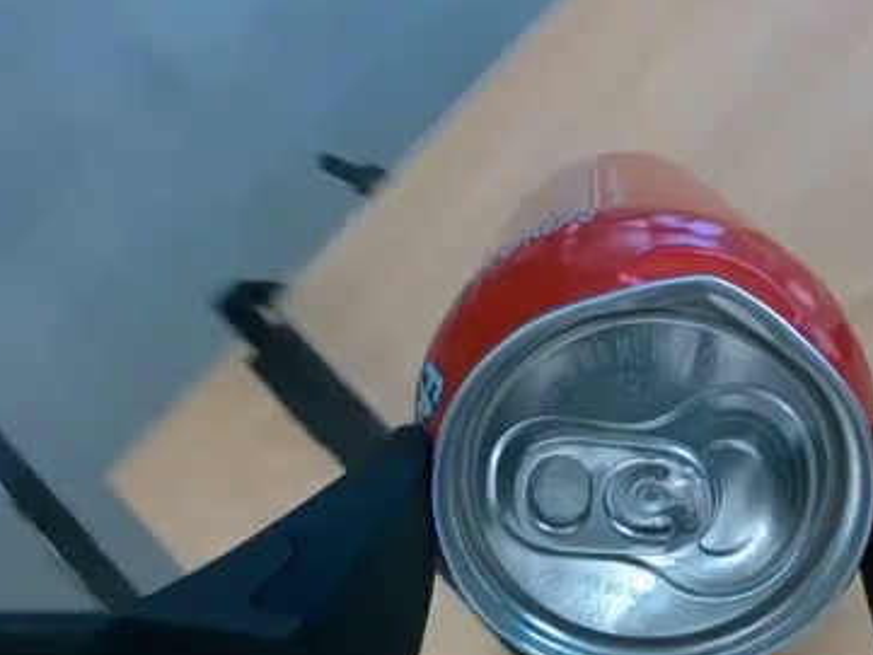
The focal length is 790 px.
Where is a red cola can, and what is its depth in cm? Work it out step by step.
Position in the image: (644, 395)
Edges: (461, 295), (835, 598)
Size in pixels = sqrt((835 - 461)**2 + (598 - 295)**2) = 481 px
Actual size ~ 5.8 cm
Depth = focal length * actual size / size in pixels = 790 * 5.8 / 481 = 9.5 cm
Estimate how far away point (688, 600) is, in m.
0.10
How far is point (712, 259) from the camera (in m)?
0.09
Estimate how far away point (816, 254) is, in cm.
25.0
